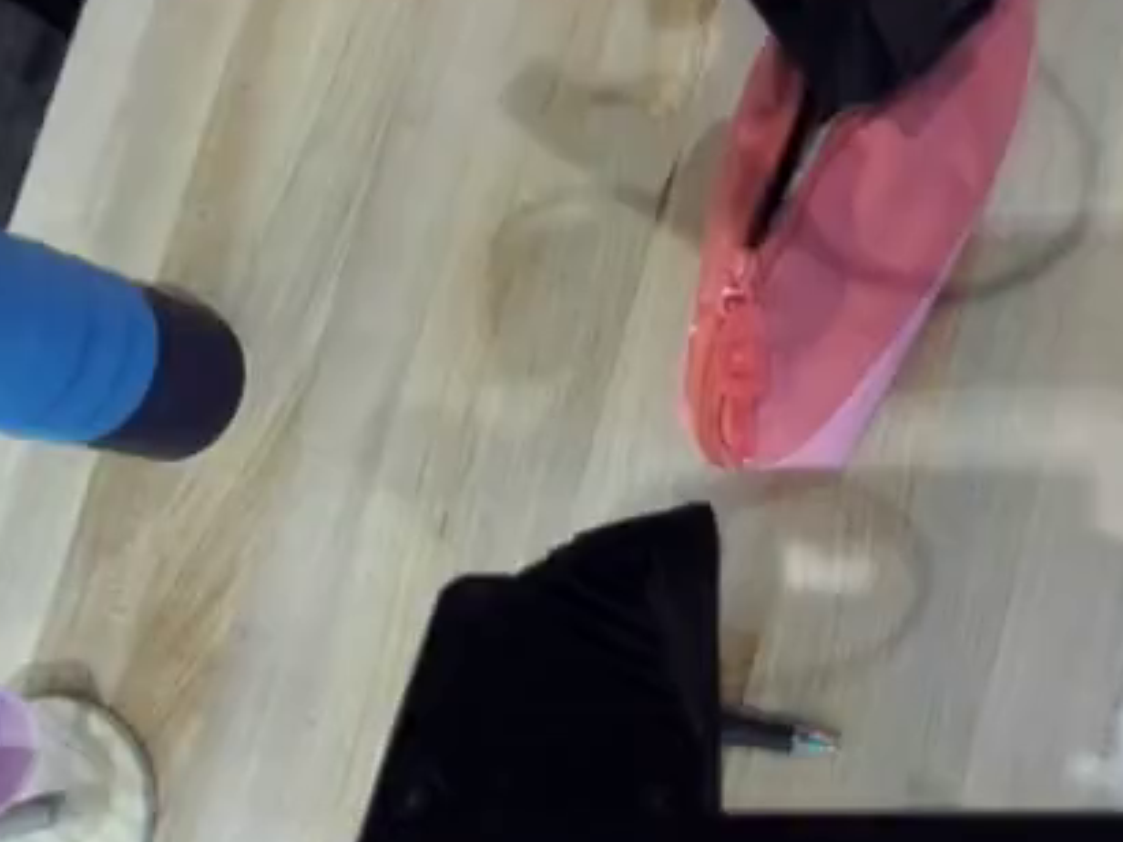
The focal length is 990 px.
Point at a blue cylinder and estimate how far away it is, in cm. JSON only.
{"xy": [6, 340], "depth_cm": 34.0}
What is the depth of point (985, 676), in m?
0.394
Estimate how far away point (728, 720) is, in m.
0.399
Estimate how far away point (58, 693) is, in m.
0.455
